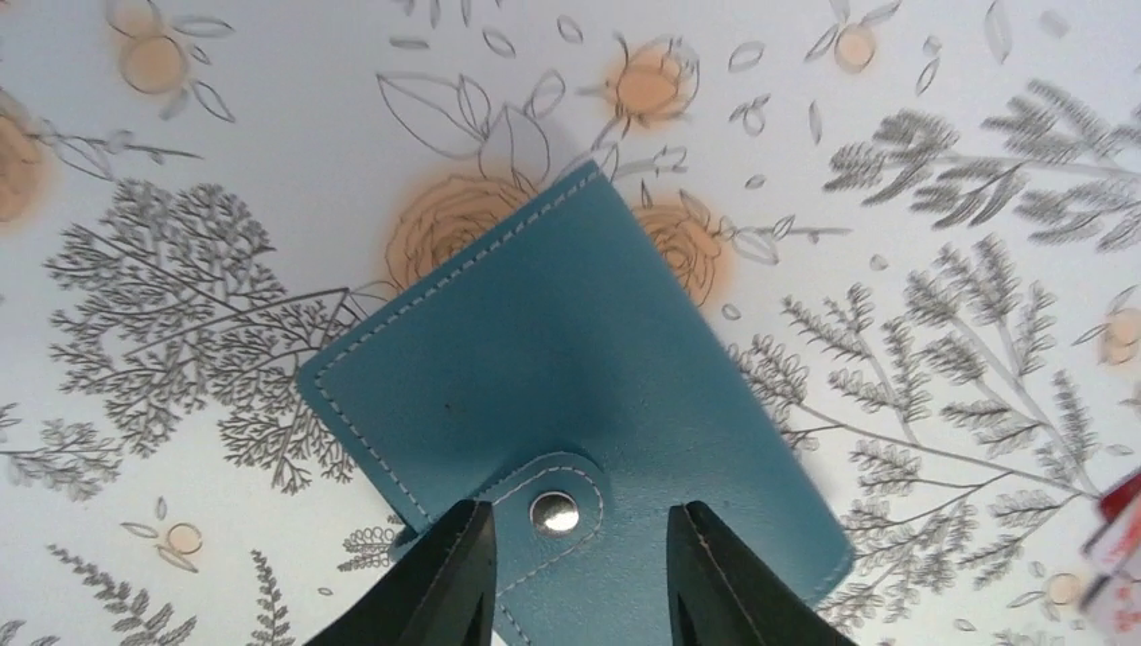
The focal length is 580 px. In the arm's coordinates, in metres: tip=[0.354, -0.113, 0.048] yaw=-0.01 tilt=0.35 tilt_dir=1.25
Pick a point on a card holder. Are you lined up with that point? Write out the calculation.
Card holder: at (536, 382)
Going straight down, the gripper lands at: (572, 485)
Gap right in the picture ≈ -0.006 m
Gap up in the picture ≈ 0.021 m
Picture right, in the arm's axes = (cos(yaw), sin(yaw)) = (cos(-0.01), sin(-0.01)) = (1.000, -0.010)
Picture up, in the arm's axes = (-sin(yaw), cos(yaw)) = (0.010, 1.000)
Move = gap right * picture right + gap up * picture up = -0.006 * (1.000, -0.010) + 0.021 * (0.010, 1.000) = (-0.006, 0.021) m
New position = tip + move = (0.354, -0.113) + (-0.006, 0.021) = (0.348, -0.092) m
Distance to move = sqrt((-0.006)^2 + 0.021^2) = 0.022 m
Lined up (within 0.02 m)? 0.022 >= 0.02, so no
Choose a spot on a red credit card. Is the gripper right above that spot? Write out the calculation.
Red credit card: at (1114, 501)
Going straight down, the gripper lands at: (572, 485)
Gap right in the picture ≈ 0.143 m
Gap up in the picture ≈ -0.020 m
Picture right, in the arm's axes = (cos(yaw), sin(yaw)) = (cos(-0.01), sin(-0.01)) = (1.000, -0.010)
Picture up, in the arm's axes = (-sin(yaw), cos(yaw)) = (0.010, 1.000)
Move = gap right * picture right + gap up * picture up = 0.143 * (1.000, -0.010) + (-0.020) * (0.010, 1.000) = (0.143, -0.021) m
New position = tip + move = (0.354, -0.113) + (0.143, -0.021) = (0.497, -0.134) m
Distance to move = sqrt(0.143^2 + (-0.021)^2) = 0.145 m
Lined up (within 0.02 m)? 0.145 >= 0.02, so no
